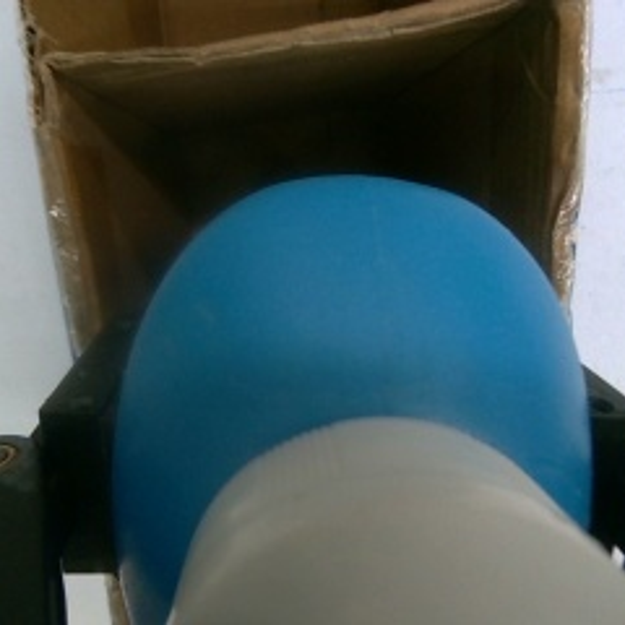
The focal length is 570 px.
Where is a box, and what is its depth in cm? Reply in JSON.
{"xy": [162, 84], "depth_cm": 12.2}
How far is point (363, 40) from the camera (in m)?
0.104
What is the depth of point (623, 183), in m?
0.263
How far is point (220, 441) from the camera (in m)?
0.068
